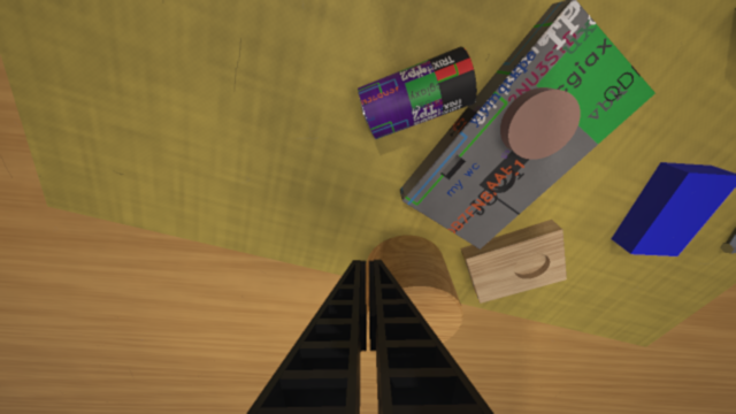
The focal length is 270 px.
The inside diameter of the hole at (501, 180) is 0.6 inches.
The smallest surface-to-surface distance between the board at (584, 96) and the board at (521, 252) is 0.3 inches.
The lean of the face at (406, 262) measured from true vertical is 0 deg.
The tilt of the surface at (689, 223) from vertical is 90 deg.
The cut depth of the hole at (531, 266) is 0.2 inches.
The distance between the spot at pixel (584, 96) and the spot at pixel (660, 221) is 4.1 inches.
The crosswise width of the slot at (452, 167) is 0.3 inches.
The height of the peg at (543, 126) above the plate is 0.4 inches.
